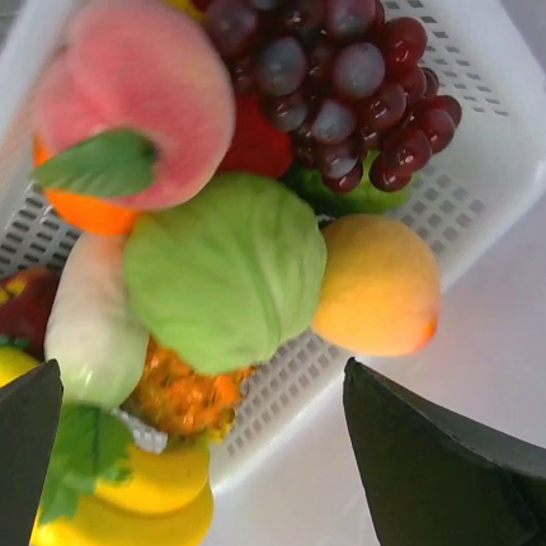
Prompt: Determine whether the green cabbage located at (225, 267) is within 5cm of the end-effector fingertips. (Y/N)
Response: N

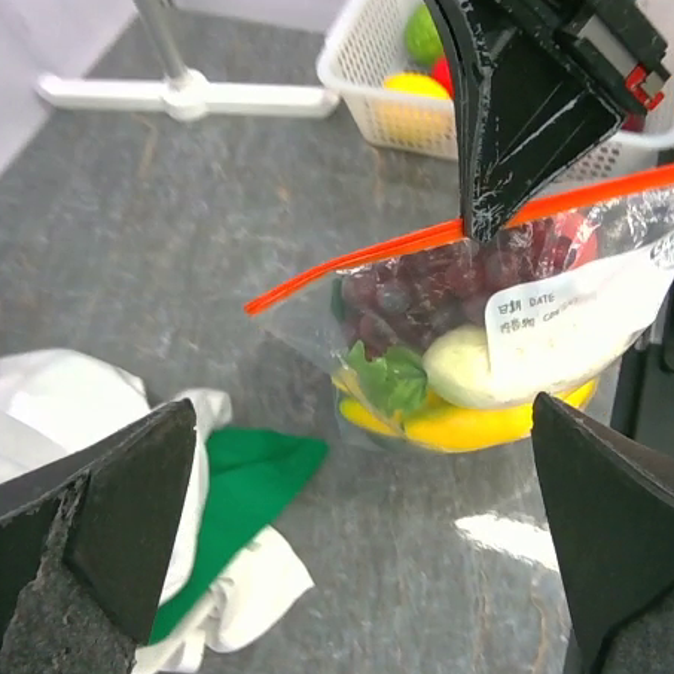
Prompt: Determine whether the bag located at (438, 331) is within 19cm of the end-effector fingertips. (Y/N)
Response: Y

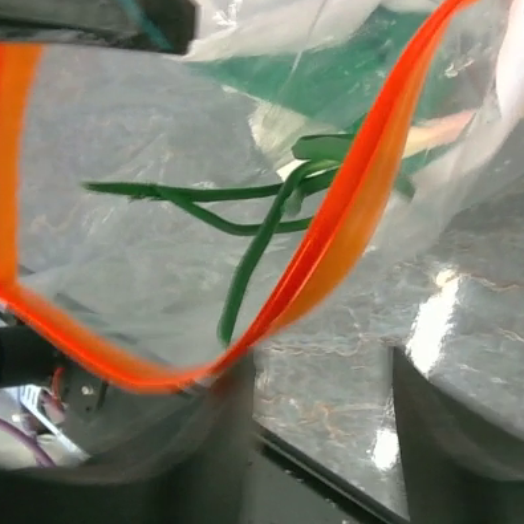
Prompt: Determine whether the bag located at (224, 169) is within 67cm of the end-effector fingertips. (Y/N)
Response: Y

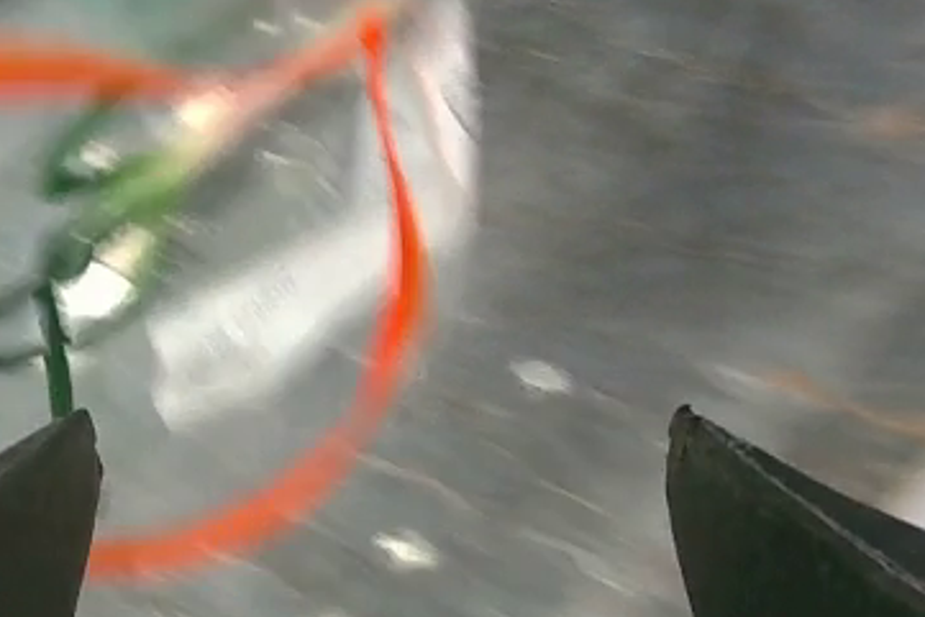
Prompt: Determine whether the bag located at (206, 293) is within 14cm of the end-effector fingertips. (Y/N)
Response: N

